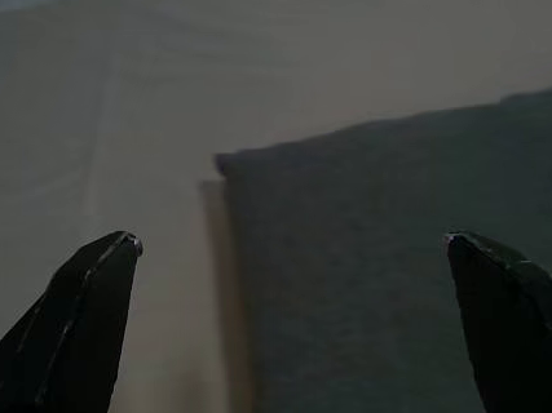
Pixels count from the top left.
Input: I'm wondering how far the point at column 88, row 173 is from the point at column 420, row 404.
a: 0.232 m b: 0.358 m c: 0.150 m
Output: b
Input: which is nearer, the point at column 1, row 404 or the point at column 210, row 332
a: the point at column 1, row 404 b: the point at column 210, row 332
Output: a
Input: How much distance separates the camera from the point at column 80, row 140?
a: 0.511 m b: 0.305 m c: 0.857 m d: 1.438 m
Output: a
Input: depth of the point at column 88, row 173
a: 0.776 m b: 0.480 m c: 0.297 m d: 0.184 m
Output: b
